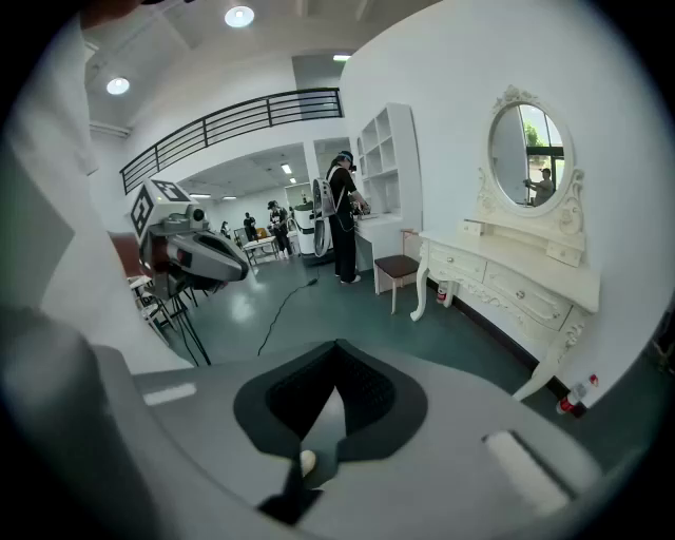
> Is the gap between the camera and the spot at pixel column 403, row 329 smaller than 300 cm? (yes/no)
yes
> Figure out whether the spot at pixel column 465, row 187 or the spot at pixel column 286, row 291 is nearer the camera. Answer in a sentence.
The spot at pixel column 465, row 187 is the nearer one.
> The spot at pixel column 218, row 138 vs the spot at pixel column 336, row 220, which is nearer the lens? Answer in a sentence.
The spot at pixel column 336, row 220 is closer to the camera.
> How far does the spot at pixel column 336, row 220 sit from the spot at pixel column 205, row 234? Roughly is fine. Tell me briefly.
Around 164 cm.
